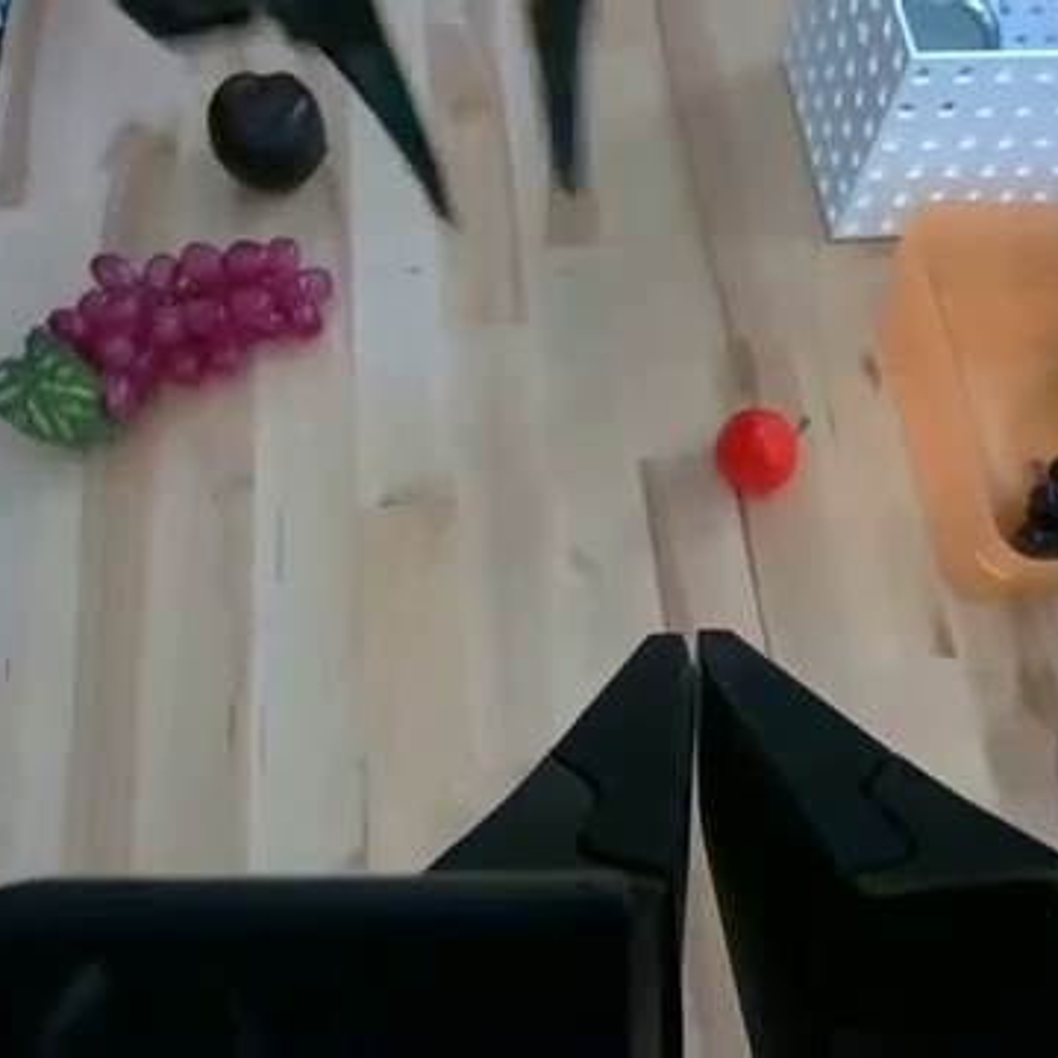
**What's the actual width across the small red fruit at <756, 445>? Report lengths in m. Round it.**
0.04

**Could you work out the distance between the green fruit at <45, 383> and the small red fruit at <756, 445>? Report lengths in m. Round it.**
0.30

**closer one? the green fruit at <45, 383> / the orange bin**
green fruit

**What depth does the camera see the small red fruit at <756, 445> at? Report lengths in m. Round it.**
0.43

